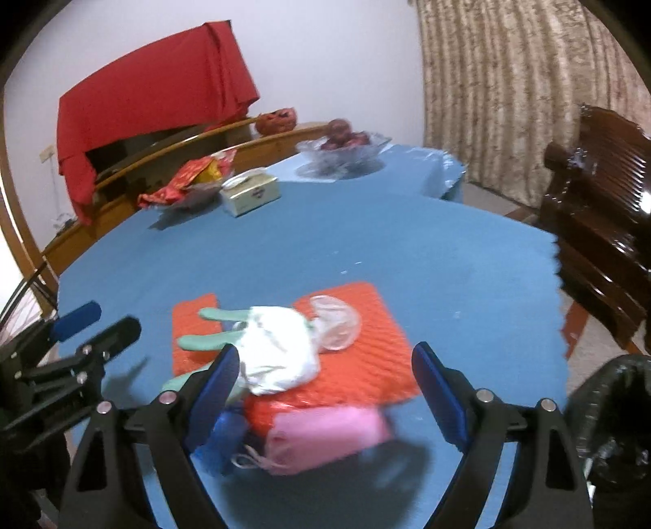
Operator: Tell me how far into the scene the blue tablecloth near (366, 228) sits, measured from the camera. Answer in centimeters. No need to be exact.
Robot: 39
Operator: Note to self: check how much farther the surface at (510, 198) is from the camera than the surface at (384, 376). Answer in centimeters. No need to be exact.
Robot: 143
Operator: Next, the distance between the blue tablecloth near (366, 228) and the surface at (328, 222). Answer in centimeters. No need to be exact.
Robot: 7
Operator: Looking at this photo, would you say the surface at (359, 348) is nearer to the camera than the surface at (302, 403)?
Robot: No.
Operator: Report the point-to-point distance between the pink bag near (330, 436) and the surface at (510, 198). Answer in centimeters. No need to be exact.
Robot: 224
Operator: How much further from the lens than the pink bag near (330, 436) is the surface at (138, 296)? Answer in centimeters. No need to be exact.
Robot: 20
